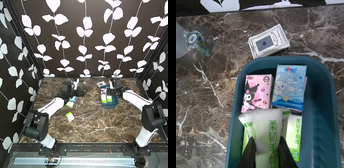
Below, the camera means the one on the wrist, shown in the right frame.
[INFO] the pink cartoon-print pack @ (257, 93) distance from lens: 171 mm
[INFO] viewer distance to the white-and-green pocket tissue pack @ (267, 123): 82 mm
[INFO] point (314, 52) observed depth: 227 mm
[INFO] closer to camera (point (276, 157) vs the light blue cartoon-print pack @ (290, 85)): point (276, 157)
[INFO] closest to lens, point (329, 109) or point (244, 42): point (329, 109)
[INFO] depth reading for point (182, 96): 284 mm
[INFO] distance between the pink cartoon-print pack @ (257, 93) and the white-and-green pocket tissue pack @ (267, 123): 92 mm
